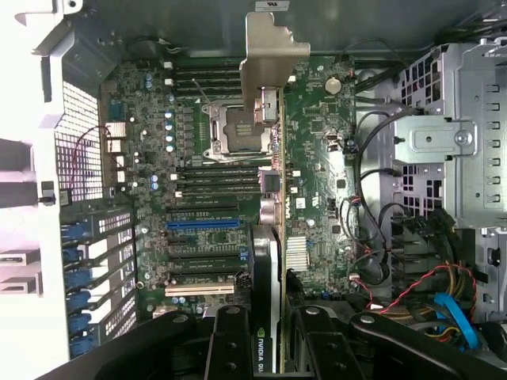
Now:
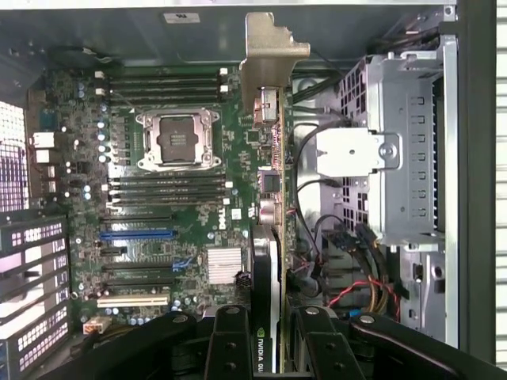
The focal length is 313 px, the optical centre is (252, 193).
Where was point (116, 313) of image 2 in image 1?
[182, 301]
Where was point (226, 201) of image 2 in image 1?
[295, 190]
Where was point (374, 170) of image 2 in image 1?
[449, 157]
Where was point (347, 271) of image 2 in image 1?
[421, 257]
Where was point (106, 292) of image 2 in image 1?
[173, 281]
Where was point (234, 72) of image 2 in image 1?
[299, 62]
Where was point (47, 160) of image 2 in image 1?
[118, 149]
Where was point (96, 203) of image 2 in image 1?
[162, 193]
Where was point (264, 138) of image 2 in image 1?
[327, 128]
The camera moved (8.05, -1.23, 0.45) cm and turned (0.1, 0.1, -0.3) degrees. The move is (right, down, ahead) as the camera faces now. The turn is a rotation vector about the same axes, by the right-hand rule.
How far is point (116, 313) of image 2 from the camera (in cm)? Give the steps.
Match in image 1: (182, 301)
Lens distortion: small
Without the rotation = (182, 301) rotated by (-0.1, -0.1, 0.3) degrees = (181, 301)
Parallax in x = 181 - 116 = 65 px
Pixels from centre = 181 - 252 = -71 px
Depth = (focal length * move right - pixels from centre * move ahead) / parallax = (313 * 8.05 - (-71) * 0.45) / 65 = (2519.65 - (-31.95)) / 65 = 2551.6 / 65 = 39.3 cm
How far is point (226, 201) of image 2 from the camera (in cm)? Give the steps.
Match in image 1: (295, 190)
Lens distortion: small
Without the rotation = (295, 190) rotated by (-0.1, -0.1, 0.3) degrees = (294, 191)
Parallax in x = 294 - 226 = 68 px
Pixels from centre = 294 - 252 = 42 px
Depth = (focal length * move right - pixels from centre * move ahead) / parallax = (313 * 8.05 - 42 * 0.45) / 68 = (2519.65 - 18.9) / 68 = 2500.75 / 68 = 36.8 cm
